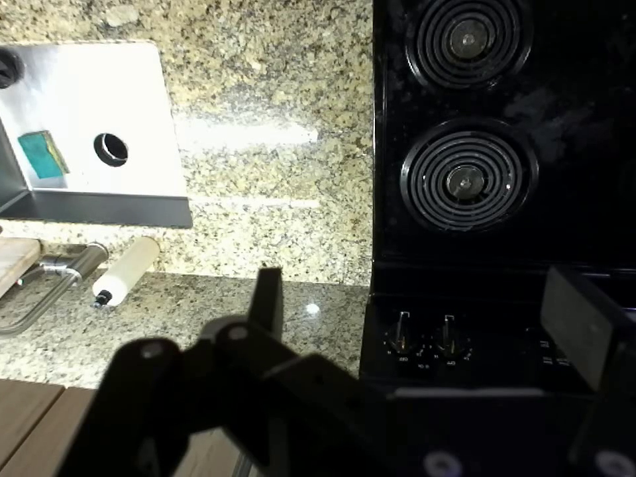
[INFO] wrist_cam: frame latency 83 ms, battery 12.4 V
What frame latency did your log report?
The log reported a frame latency of 83 ms.

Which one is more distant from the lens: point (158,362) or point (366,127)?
Point (366,127).

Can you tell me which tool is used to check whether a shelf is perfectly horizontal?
A spirit level

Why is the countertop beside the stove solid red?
It isn't solid red; the countertop is a speckled stone in beige, grey and dark tones.

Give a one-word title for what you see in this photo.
Kitchen

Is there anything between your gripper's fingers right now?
No, your gripper's fingers are open and holding nothing.

